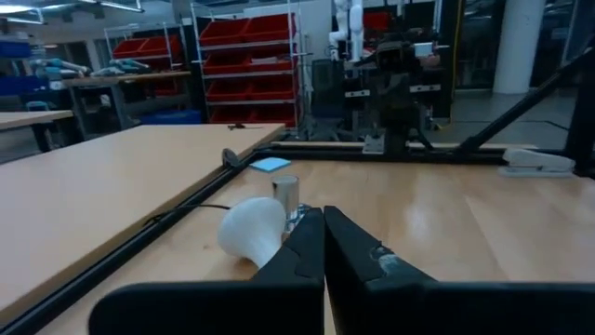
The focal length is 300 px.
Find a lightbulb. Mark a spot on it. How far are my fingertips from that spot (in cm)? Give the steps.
Where the fingertips would meet: at (327, 222), depth ≈ 11.0 cm
Lightbulb: at (253, 223), depth ≈ 34.7 cm
Ahead = object depth - fingertip depth = 34.7 - 11.0 = 23.7 cm
Right of the fingertips ≈ -6.3 cm
Down from the fingertips ≈ 4.3 cm
Straight-line distance = sqrt(ahead^2 + right^2 + down^2) = sqrt(23.7^2 + (-6.3)^2 + 4.3^2) = 24.9 cm
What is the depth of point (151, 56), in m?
3.796
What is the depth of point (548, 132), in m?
3.312
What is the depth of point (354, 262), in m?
0.071
